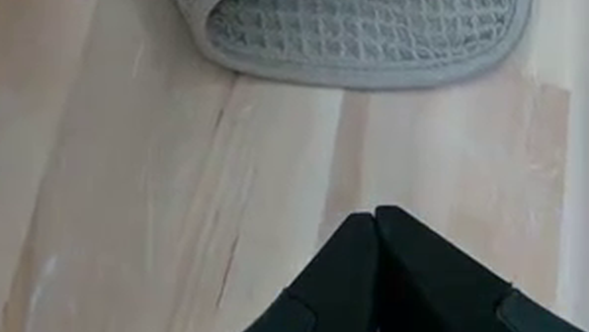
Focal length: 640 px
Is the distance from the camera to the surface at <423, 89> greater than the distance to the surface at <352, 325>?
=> Yes.
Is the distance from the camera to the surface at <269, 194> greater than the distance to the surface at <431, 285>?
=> Yes.
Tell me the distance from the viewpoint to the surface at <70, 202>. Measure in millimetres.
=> 196 mm.
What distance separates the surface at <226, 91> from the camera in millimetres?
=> 210 mm.
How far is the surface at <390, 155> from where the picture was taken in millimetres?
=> 217 mm.
